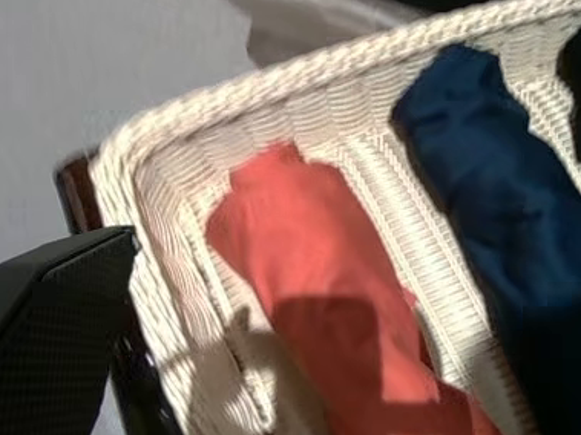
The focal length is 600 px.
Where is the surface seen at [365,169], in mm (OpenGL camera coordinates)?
(47, 30, -372)

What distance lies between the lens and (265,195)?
12.08 inches

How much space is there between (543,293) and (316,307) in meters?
0.12

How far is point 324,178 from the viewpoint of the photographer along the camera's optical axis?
0.32 meters

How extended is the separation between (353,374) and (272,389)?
0.07 metres

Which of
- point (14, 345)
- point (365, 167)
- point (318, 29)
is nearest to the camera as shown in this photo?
point (14, 345)

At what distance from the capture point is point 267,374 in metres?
0.33

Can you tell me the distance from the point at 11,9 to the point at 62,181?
0.62 meters

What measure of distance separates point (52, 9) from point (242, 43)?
0.931 ft

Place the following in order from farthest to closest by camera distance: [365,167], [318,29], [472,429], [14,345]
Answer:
[318,29], [365,167], [472,429], [14,345]

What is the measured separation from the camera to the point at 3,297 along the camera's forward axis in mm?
79

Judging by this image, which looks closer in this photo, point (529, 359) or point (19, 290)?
point (19, 290)

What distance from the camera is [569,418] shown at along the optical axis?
295mm

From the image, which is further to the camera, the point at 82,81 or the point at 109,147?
the point at 82,81

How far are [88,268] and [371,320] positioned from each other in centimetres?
20.9

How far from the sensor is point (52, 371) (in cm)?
8.4

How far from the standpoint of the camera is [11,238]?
0.75 meters

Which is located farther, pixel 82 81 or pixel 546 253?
pixel 82 81

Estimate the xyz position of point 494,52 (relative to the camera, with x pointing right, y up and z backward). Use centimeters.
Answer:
(12.4, 10.0, -35.5)

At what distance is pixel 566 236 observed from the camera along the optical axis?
12.18 inches

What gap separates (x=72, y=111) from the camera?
799 millimetres

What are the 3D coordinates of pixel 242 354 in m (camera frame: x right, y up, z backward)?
(-0.025, -0.075, -0.331)

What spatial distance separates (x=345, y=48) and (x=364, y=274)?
0.13 m
